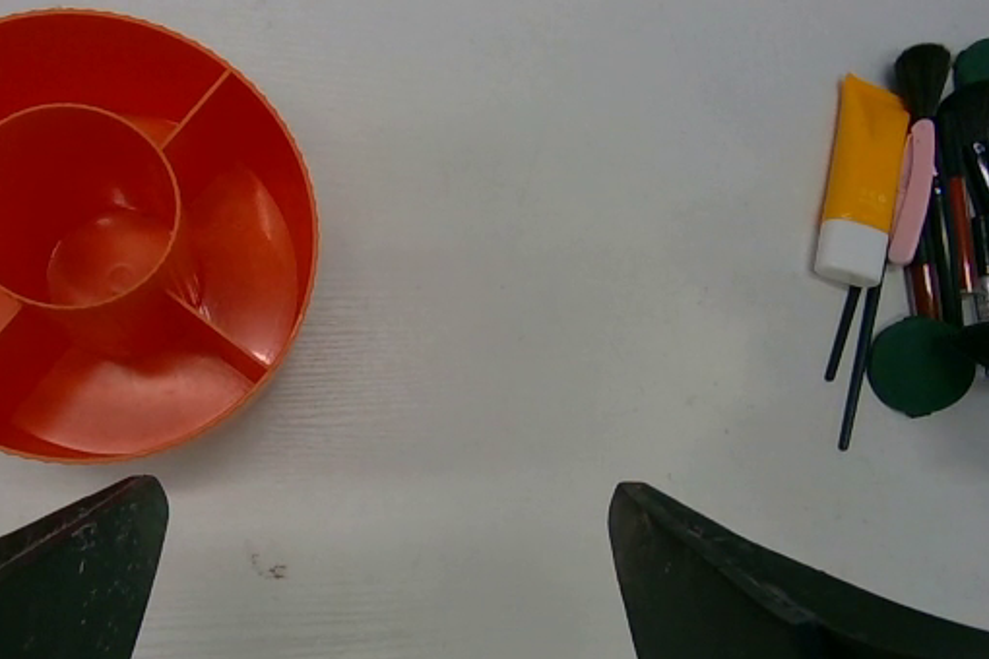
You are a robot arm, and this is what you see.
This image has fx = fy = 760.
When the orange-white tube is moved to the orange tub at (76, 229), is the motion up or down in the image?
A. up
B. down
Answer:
B
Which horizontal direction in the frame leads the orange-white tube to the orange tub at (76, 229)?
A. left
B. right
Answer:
A
